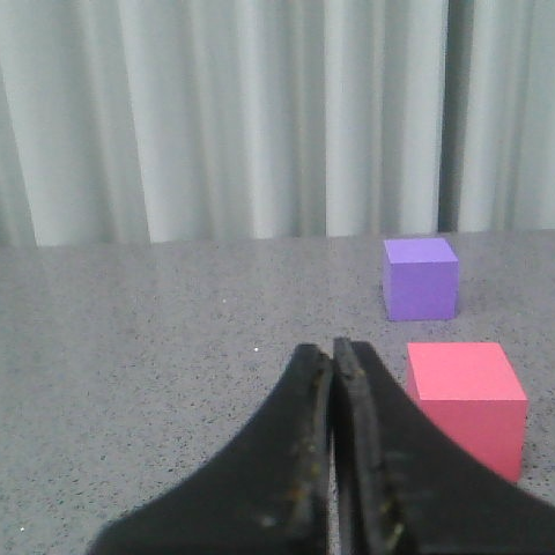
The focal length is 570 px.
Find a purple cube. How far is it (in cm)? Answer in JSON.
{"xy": [420, 266], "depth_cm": 50.6}
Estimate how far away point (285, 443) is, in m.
0.078
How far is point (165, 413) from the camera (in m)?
0.413
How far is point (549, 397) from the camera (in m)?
0.417
